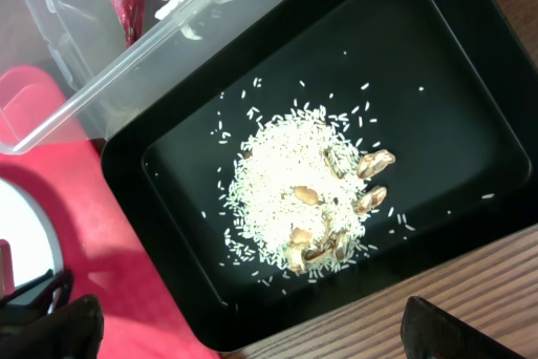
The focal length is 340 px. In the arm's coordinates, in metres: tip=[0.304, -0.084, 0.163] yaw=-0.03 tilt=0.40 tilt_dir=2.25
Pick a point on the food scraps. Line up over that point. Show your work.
Food scraps: at (307, 198)
Spot straight below the gripper: (311, 207)
Error right in the picture ≈ -0.003 m
Error up in the picture ≈ 0.007 m
Picture right, in the arm's axes = (cos(yaw), sin(yaw)) = (cos(-0.03), sin(-0.03)) = (1.000, -0.030)
Picture up, in the arm's axes = (-sin(yaw), cos(yaw)) = (0.030, 1.000)
Move = error right × picture right + error up × picture up = -0.003 × (1.000, -0.030) + 0.007 × (0.030, 1.000) = (-0.003, 0.007) m
Goal = tip + move = (0.304, -0.084) + (-0.003, 0.007) = (0.301, -0.077) m
Distance to move = √((-0.003)² + 0.007²) = 0.008 m
Lined up already (within 0.02 m)? 0.008 < 0.02, so yes
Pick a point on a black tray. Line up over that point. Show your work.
Black tray: at (487, 135)
Spot straight below the gripper: (311, 207)
Error right in the picture ≈ 0.110 m
Error up in the picture ≈ 0.052 m
Picture right, in the arm's axes = (cos(yaw), sin(yaw)) = (cos(-0.03), sin(-0.03)) = (1.000, -0.030)
Picture up, in the arm's axes = (-sin(yaw), cos(yaw)) = (0.030, 1.000)
Move = error right × picture right + error up × picture up = 0.110 × (1.000, -0.030) + 0.052 × (0.030, 1.000) = (0.112, 0.049) m
Goal = tip + move = (0.304, -0.084) + (0.112, 0.049) = (0.416, -0.035) m
Distance to move = √(0.112² + 0.049²) = 0.122 m
Lined up already (within 0.02 m)? 0.122 ≥ 0.02, so no
